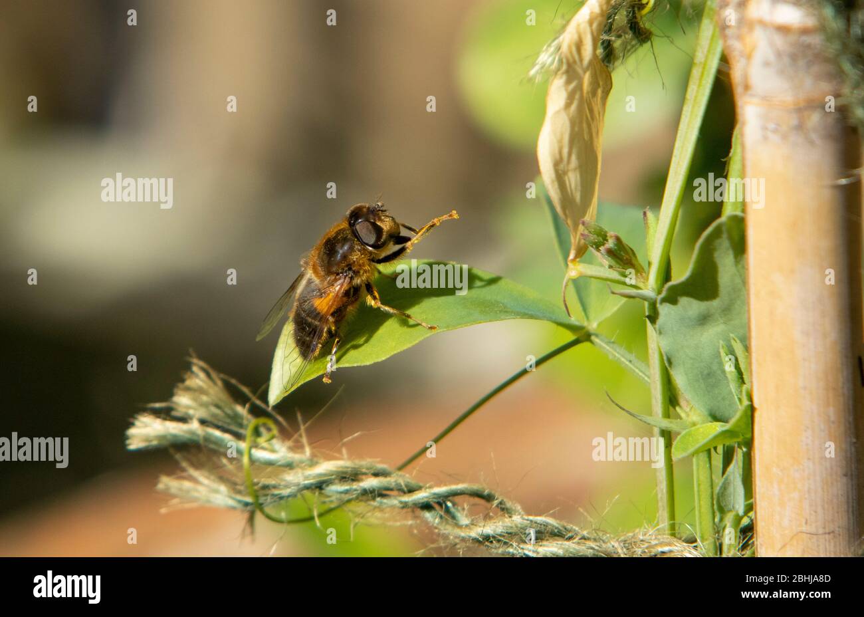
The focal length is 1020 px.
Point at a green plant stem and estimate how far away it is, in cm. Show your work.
Position in the image: (492, 394)
Endpoints: (397, 467), (587, 330)
Apparent span = √((587 − 397)² + (467 − 330)²) = 234 px
Physical span ≈ 2.2 cm
Depth = focal length × physical span / apparent span = 1020 × 2.2 / 234 = 9.6 cm
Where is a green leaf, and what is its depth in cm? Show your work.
Position in the image: (403, 334)
Endpoints: (273, 363), (540, 296)
Apparent span = √((540 − 273)² + (363 − 296)²) = 275 px
Physical span ≈ 2.7 cm
Depth = focal length × physical span / apparent span = 1020 × 2.7 / 275 = 10.0 cm
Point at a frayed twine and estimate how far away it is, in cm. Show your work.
Position in the image: (342, 483)
Endpoints: (130, 427), (696, 552)
Apparent span = √((696 − 130)² + (552 − 427)²) = 580 px
Physical span ≈ 5.5 cm
Depth = focal length × physical span / apparent span = 1020 × 5.5 / 580 = 9.7 cm
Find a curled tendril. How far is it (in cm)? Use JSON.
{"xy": [251, 479], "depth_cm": 9.4}
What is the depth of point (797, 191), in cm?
7.9
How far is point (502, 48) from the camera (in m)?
0.144
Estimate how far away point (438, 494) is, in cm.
9.3
